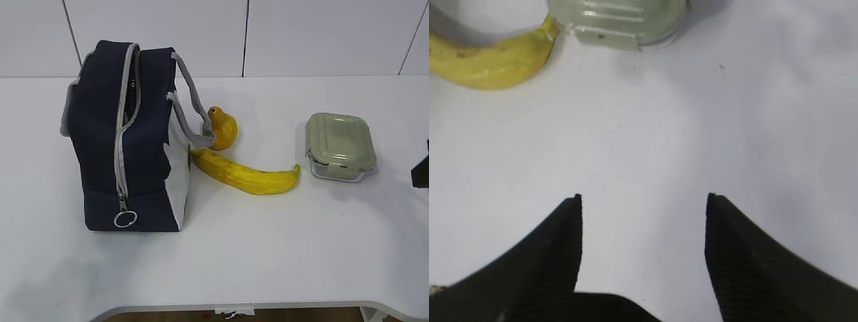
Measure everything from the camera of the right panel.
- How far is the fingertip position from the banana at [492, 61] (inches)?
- About 8.4 inches
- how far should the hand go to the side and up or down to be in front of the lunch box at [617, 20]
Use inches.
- Left 0.5 inches, up 2.3 inches
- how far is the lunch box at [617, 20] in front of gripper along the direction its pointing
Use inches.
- About 5.6 inches
